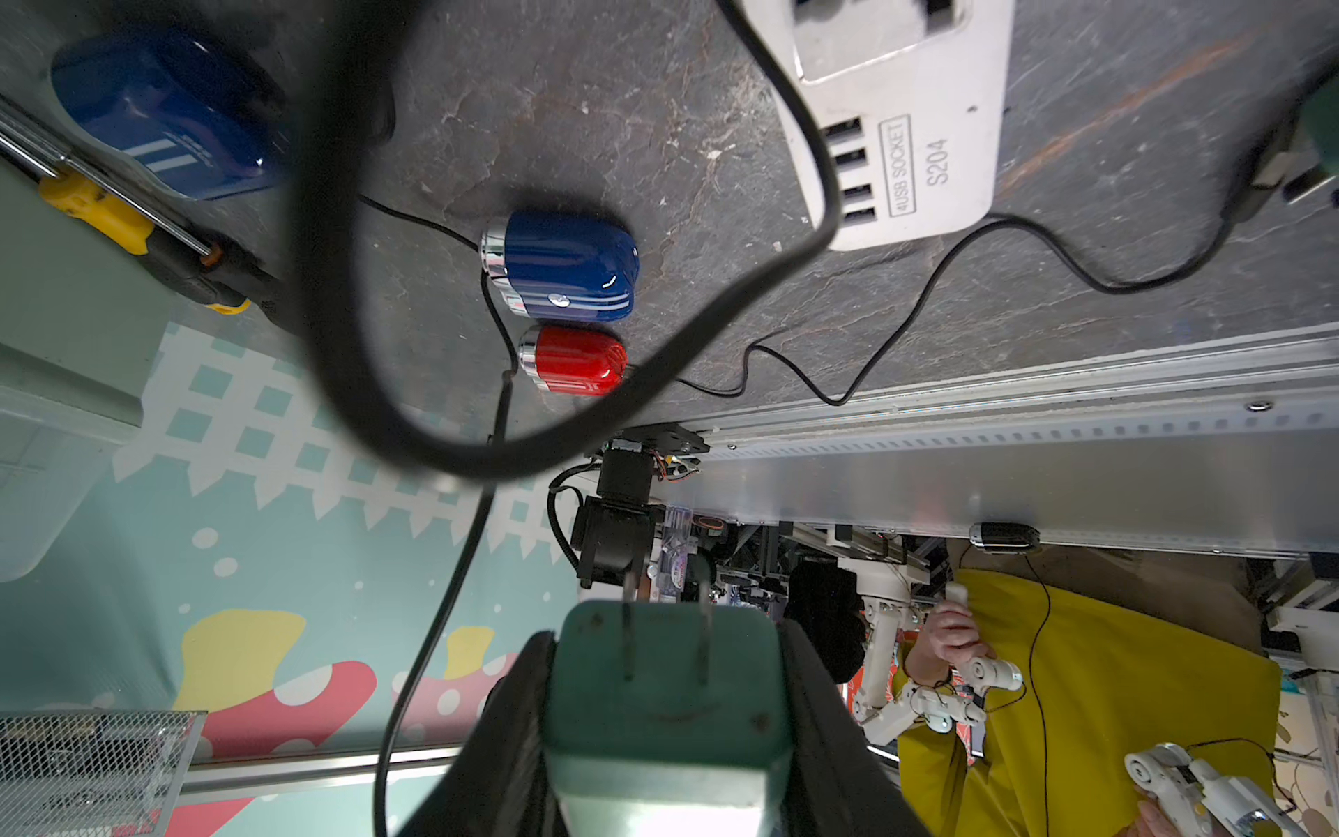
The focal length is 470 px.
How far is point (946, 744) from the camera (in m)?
0.955
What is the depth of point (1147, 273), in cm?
19.0
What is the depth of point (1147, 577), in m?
0.769
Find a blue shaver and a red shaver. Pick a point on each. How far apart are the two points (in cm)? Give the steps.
Blue shaver: pixel (566, 263), depth ≈ 20.9 cm
Red shaver: pixel (577, 357), depth ≈ 31.2 cm
Offset across the image ≈ 3.2 cm
Depth offset = 31.2 − 20.9 = 10.3 cm
Total distance = √(offset across the image² + depth offset²) = √(3.2² + 10.3²) = 10.8 cm
